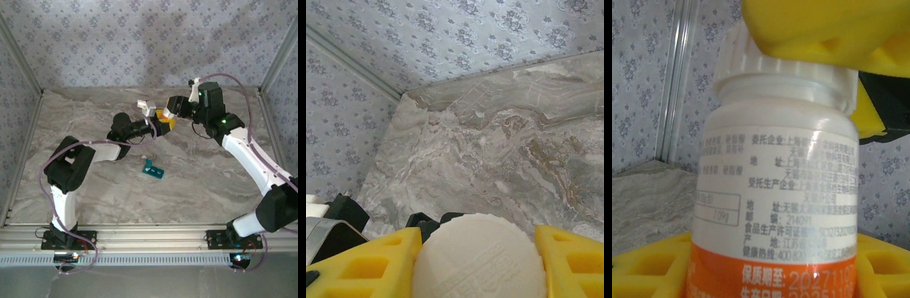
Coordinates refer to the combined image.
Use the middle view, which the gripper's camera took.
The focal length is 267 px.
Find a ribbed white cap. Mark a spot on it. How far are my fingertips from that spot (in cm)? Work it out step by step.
Where the fingertips would meet: at (476, 240), depth ~ 9.3 cm
Ribbed white cap: at (478, 257), depth ~ 7.4 cm
Ahead = object depth - fingertip depth = 7.4 - 9.3 = -1.9 cm
Right of the fingertips ~ 0.0 cm
Down from the fingertips ~ -0.3 cm
Distance = sqrt(ahead**2 + right**2 + down**2) = sqrt((-1.9)**2 + 0.0**2 + (-0.3)**2) = 1.9 cm
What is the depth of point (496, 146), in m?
0.500
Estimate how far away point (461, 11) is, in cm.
49.7
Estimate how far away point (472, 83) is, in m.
0.634
